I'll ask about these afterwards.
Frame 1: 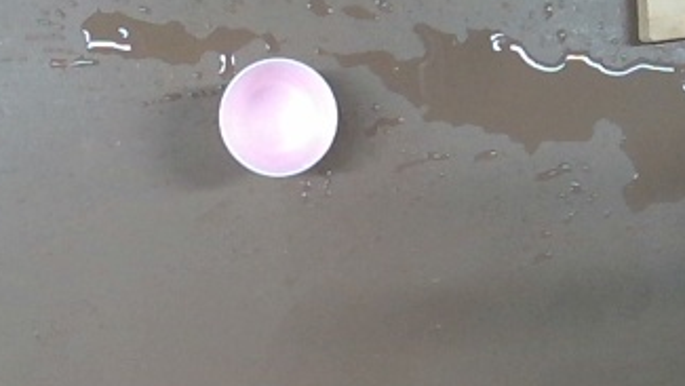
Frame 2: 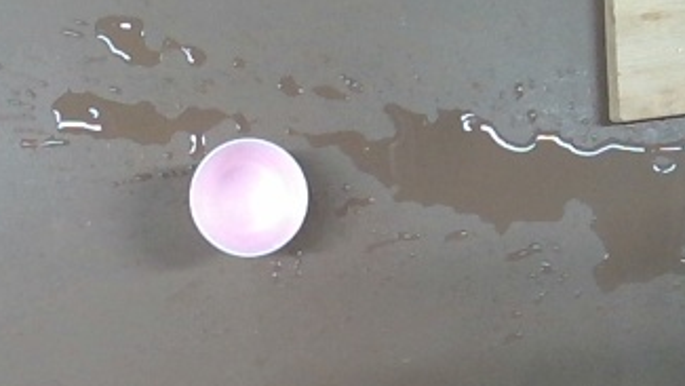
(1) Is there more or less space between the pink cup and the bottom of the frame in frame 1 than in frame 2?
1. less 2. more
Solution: 2. more
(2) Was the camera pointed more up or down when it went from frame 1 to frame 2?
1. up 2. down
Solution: 1. up
